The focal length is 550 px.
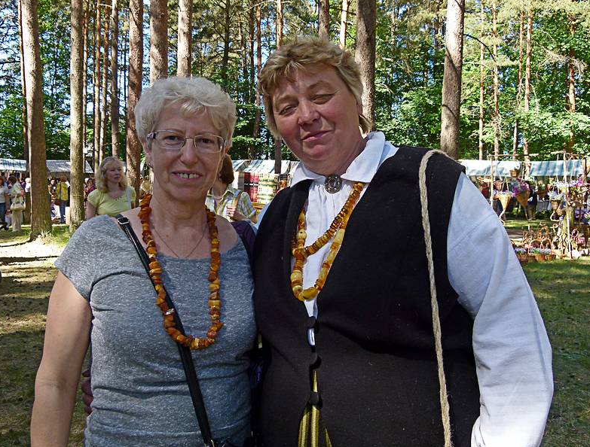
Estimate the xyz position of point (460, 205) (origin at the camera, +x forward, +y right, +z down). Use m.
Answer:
(1.59, 0.48, -0.05)

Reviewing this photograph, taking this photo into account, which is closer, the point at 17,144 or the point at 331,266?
the point at 331,266

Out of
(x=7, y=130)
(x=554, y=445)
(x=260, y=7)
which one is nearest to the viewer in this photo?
(x=554, y=445)

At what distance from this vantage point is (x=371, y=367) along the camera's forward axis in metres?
1.65

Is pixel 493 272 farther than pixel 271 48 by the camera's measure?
No

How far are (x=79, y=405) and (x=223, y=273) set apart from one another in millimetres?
3304

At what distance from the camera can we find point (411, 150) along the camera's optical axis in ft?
5.89

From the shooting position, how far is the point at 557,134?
2655cm

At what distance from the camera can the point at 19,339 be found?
6086 millimetres

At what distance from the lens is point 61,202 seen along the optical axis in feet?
71.7

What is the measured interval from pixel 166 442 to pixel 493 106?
103 feet

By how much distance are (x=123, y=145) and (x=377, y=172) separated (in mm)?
42978

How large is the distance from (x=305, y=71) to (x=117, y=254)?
901 mm

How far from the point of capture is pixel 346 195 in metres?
1.91

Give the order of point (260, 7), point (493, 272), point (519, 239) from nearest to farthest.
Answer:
point (493, 272) → point (519, 239) → point (260, 7)

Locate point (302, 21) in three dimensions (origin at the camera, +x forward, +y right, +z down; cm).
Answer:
(2594, 36, -960)

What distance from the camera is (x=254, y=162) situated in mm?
31047

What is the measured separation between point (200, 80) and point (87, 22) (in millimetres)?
22219

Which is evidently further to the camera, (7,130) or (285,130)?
(7,130)

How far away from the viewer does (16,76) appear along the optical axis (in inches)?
1562

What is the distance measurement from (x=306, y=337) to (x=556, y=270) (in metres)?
10.5

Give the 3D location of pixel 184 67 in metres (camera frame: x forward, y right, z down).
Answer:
(10.80, -2.19, -3.09)

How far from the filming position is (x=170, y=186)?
195 cm
